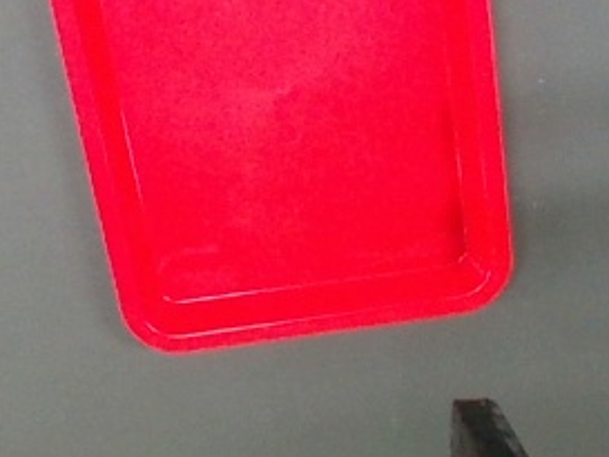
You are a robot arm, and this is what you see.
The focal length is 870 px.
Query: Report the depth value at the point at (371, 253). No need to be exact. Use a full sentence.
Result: The point at (371, 253) appears at a camera distance of 61 cm.
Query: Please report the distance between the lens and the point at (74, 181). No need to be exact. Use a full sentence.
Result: The camera depth at the point at (74, 181) is 58 cm.
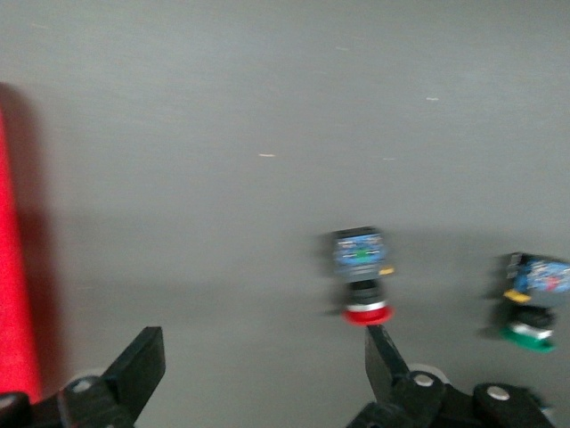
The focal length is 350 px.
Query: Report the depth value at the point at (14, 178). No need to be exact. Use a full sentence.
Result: The point at (14, 178) appears at a camera distance of 30 cm.
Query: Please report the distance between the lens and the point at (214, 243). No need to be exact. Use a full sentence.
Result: The camera depth at the point at (214, 243) is 31 cm.
